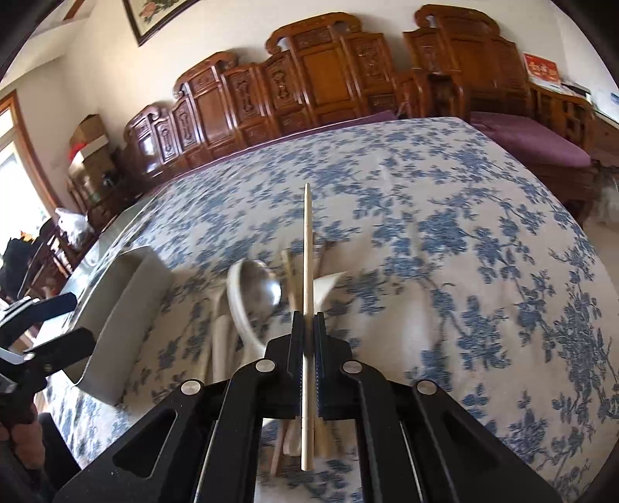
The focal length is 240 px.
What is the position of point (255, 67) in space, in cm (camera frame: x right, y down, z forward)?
(-29.3, -106.9, 96.8)

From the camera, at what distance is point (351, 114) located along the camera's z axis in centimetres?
102.0

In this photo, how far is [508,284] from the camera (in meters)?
0.14

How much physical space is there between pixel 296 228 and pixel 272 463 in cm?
23.6

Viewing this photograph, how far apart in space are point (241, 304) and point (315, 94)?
120.9 centimetres

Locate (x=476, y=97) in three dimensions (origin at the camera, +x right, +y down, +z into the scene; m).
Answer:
(0.845, -0.822, 0.752)

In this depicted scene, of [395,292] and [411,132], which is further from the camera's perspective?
[411,132]

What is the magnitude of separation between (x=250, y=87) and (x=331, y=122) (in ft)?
1.68

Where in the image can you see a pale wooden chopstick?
(306, 240)

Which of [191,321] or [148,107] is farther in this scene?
[148,107]

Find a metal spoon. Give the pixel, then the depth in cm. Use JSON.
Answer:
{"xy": [267, 286], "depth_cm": 20.5}

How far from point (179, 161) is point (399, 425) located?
5.906 feet

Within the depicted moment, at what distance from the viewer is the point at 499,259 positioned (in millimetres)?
158

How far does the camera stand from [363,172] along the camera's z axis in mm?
331

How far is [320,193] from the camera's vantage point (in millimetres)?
318

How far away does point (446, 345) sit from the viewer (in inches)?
5.16

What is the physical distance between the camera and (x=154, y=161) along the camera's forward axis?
57.10 inches

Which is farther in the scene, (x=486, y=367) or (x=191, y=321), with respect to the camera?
(x=191, y=321)

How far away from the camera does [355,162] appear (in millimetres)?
363
